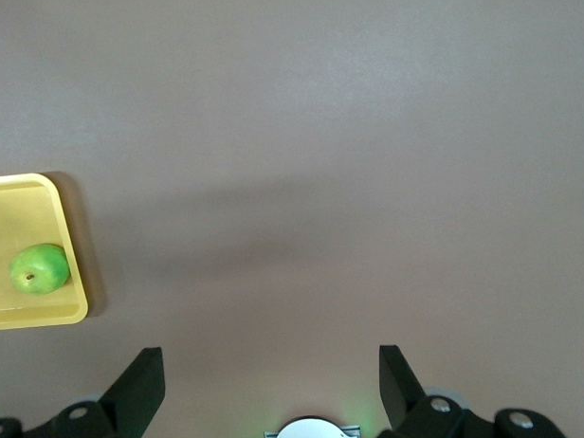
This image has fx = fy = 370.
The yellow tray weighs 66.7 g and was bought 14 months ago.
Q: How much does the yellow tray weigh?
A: 66.7 g
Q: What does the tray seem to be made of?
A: Plastic, it seems.
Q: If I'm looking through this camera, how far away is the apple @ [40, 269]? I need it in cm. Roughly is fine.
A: 57 centimetres
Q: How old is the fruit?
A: The photo can't show how old it is.
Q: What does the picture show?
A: A green apple sits in a yellow tray at the left of a plain greyish surface, with black gripper fingers and a white rounded object at the bottom edge.
